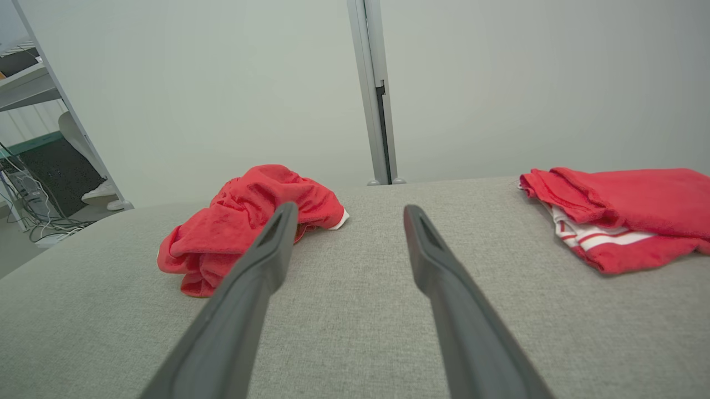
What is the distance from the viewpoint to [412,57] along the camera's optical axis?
59.5cm

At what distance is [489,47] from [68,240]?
3.018 ft

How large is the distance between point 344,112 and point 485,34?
13.65 inches

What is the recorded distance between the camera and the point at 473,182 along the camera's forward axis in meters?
0.413

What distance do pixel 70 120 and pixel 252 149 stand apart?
5.464 ft

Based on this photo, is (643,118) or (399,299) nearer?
(399,299)

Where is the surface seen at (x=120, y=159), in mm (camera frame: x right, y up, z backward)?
(-807, 130, -919)

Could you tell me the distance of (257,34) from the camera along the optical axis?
636 mm

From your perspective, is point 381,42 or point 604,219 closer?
point 604,219

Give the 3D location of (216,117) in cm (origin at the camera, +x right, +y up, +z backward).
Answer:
(-38.5, 22.6, -76.4)

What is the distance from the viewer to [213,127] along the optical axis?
0.782 metres

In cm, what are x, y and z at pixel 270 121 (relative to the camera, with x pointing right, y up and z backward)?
(-22.3, 20.5, -73.7)

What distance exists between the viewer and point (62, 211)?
5.273 ft

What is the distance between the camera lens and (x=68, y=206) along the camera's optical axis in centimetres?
164.4

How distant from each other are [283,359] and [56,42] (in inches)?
45.24

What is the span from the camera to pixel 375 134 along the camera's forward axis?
70.0cm

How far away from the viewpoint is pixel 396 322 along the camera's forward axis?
213 mm

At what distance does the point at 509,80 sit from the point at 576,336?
55.9 centimetres

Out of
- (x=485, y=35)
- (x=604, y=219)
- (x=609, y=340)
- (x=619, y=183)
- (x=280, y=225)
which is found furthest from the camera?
(x=485, y=35)

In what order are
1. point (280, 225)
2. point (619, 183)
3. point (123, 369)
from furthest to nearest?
point (619, 183), point (123, 369), point (280, 225)

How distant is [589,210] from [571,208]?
20 mm

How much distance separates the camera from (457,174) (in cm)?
70.4

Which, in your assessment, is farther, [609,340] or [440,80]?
[440,80]
